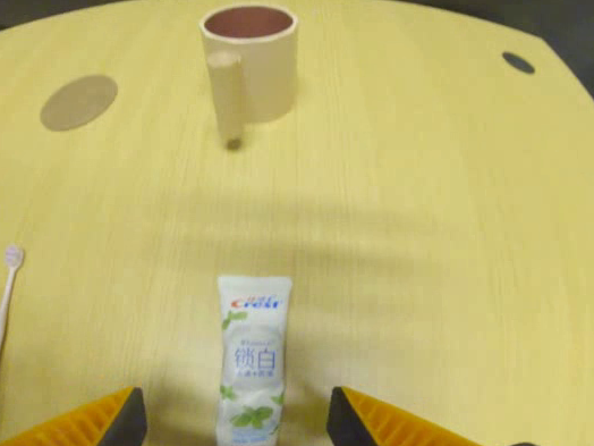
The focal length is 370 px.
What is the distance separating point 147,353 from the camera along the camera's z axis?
0.209 metres

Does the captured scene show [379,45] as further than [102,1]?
No

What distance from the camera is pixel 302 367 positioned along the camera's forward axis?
0.213 m

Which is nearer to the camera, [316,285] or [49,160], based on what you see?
[316,285]

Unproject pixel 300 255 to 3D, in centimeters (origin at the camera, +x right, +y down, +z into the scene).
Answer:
(0.3, 2.6, 25.4)

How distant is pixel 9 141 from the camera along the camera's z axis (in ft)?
0.991

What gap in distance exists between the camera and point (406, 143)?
0.321 meters

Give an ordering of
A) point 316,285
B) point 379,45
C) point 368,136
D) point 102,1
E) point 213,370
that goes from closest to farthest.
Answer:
1. point 213,370
2. point 316,285
3. point 368,136
4. point 379,45
5. point 102,1

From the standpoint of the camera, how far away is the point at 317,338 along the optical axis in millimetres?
224

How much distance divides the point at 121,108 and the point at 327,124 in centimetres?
20.9

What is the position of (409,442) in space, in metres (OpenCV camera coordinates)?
(0.041, 0.080, 0.096)

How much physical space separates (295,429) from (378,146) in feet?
0.859

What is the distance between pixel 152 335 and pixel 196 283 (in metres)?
0.051

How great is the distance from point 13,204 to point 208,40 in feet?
0.796

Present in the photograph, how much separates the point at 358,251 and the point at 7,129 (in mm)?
408

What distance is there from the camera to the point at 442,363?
0.718 feet

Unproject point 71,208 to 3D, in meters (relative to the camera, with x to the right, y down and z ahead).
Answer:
(-0.187, -0.016, 0.263)

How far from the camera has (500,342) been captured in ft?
0.750

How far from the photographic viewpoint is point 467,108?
14.16 inches

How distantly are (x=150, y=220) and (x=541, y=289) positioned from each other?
12.87 inches

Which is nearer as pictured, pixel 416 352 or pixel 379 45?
pixel 416 352

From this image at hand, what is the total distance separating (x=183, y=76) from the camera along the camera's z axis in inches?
14.14

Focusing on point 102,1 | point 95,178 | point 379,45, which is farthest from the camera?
point 102,1
